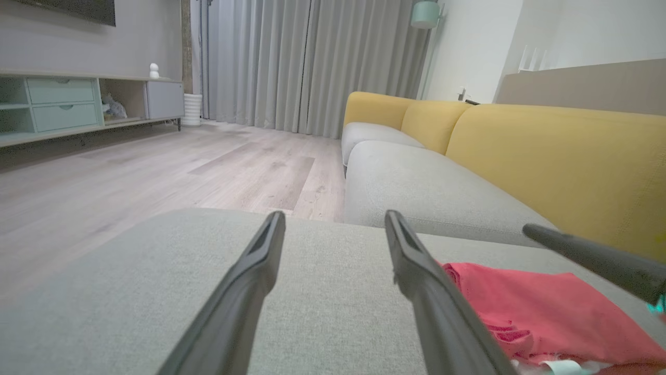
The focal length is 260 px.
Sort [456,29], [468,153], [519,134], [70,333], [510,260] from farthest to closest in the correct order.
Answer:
[456,29]
[468,153]
[519,134]
[510,260]
[70,333]

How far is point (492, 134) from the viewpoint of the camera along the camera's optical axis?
1.171m

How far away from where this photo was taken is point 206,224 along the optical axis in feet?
1.271

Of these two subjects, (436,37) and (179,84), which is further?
(436,37)

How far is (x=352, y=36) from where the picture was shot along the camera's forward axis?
3239mm

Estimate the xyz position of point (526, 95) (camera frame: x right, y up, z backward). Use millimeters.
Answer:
(1090, 582, -1391)

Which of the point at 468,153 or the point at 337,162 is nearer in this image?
the point at 468,153

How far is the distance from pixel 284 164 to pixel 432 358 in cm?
204.3

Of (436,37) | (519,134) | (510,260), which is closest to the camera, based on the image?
(510,260)

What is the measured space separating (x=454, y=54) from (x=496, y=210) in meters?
2.371

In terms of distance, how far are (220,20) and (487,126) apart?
3.539 metres

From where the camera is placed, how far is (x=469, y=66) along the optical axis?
6.862 ft

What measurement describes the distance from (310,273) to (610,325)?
30.1 cm

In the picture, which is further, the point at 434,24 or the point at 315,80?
the point at 315,80

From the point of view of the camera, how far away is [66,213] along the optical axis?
3.218ft

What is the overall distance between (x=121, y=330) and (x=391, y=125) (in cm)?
282.5

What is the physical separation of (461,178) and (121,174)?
1.735 m

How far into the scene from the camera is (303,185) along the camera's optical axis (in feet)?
5.462

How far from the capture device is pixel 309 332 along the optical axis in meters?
0.223

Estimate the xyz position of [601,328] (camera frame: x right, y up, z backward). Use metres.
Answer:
(0.250, -0.121, -0.220)

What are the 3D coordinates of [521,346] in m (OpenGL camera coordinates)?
(0.144, -0.113, -0.187)

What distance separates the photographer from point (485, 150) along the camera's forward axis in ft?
3.914

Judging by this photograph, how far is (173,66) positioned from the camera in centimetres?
284.8
